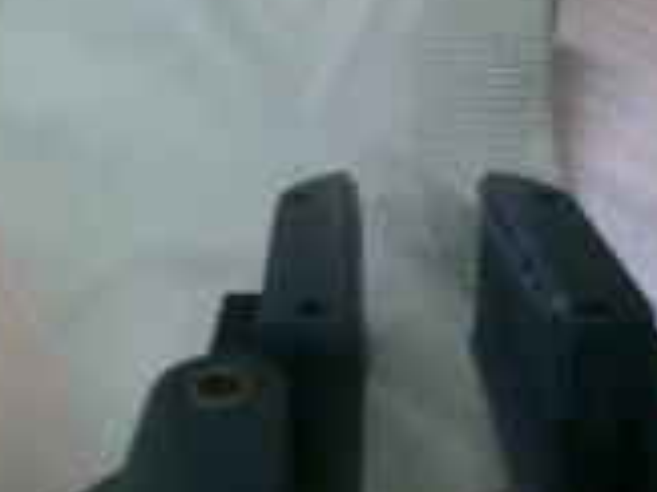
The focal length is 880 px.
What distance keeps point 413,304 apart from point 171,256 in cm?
4.2

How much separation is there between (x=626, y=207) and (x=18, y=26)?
11.3cm

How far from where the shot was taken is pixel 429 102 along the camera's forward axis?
0.10 m

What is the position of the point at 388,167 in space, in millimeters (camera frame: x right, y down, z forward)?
(7, -10, 105)

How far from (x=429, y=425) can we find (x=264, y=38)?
74 mm

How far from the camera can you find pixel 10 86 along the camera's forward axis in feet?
0.52

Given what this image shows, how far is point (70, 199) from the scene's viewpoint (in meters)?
0.14

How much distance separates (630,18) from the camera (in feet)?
0.40

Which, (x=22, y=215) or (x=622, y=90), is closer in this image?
(x=622, y=90)

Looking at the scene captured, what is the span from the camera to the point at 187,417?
64mm

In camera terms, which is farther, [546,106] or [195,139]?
[195,139]

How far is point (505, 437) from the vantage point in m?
0.09

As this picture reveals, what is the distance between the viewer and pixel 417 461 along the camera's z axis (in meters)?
0.10

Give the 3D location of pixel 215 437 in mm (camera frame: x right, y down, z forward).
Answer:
(-8, 13, 62)

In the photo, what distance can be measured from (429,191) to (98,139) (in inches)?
2.69

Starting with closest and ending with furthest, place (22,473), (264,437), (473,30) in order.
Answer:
1. (264,437)
2. (473,30)
3. (22,473)

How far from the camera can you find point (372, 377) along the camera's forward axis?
9.7cm

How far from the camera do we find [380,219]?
0.10m

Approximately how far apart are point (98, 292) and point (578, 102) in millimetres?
76

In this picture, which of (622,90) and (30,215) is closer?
(622,90)

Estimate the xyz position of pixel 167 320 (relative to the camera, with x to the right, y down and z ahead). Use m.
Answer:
(-0.021, 0.010, 0.115)

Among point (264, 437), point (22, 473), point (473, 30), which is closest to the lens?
point (264, 437)
